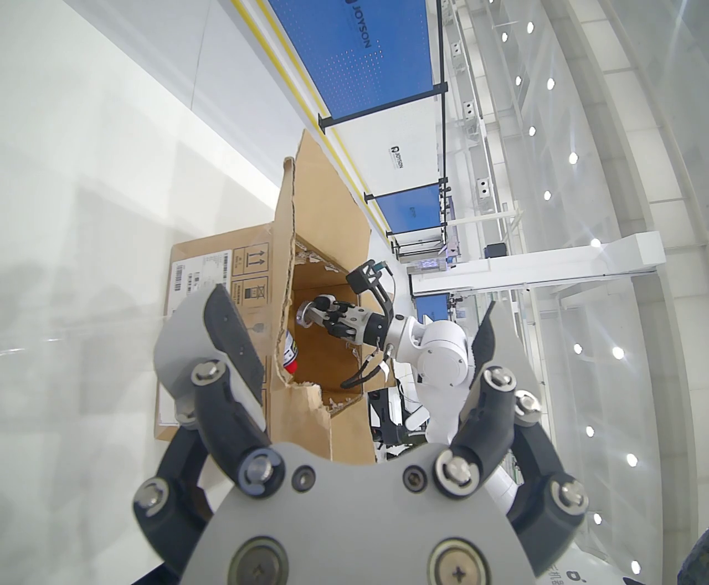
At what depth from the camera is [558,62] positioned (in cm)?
485.2

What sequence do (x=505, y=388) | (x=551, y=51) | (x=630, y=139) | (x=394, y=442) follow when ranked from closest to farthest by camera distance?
1. (x=505, y=388)
2. (x=394, y=442)
3. (x=630, y=139)
4. (x=551, y=51)

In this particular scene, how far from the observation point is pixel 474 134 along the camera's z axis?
5822mm

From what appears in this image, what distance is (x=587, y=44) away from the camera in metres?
4.413

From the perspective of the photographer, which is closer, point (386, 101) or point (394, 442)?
point (386, 101)

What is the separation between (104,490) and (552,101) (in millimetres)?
7808

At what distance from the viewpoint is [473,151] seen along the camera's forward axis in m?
5.927

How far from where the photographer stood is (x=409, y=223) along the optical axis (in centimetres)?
456.3

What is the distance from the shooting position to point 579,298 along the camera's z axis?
18.227 ft

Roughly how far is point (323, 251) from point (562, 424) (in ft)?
24.591

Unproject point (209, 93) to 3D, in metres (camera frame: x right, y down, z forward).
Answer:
(-0.712, -0.937, 1.187)

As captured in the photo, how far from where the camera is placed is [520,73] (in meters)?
5.784

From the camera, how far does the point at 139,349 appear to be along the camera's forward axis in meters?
0.289

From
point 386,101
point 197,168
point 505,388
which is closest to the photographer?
point 505,388

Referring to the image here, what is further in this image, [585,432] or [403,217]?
[585,432]

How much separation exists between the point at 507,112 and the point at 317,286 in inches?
309.88

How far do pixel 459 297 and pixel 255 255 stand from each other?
6953mm

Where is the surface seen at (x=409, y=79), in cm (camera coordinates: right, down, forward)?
(38.0, -167.3, 201.2)

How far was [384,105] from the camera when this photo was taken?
2.265 metres

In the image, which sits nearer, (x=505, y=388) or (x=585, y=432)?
(x=505, y=388)

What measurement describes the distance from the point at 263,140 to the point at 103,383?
170.2cm

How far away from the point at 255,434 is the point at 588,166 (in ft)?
22.295

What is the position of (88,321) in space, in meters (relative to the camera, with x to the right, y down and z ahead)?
(-0.268, 0.029, 0.246)
